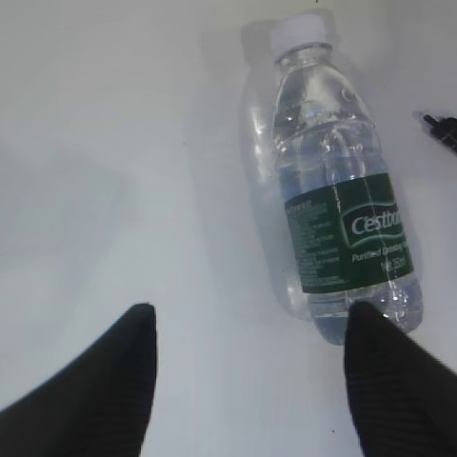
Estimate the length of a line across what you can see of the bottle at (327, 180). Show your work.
True size ≈ 5.6 cm
Edges: (282, 193), (386, 164)
Apparent size = √((386 - 282)² + (193 - 164)²) = 108 px
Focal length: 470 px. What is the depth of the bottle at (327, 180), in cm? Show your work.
Distance from the camera = focal length · true size / apparent size = 470 · 5.6 / 108 = 24.4 cm
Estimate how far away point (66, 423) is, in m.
0.070
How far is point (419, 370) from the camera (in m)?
0.085
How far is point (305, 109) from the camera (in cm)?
24.5
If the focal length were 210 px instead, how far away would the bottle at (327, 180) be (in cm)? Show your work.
Distance from the camera = focal length · true size / apparent size = 210 · 5.6 / 108 = 10.9 cm
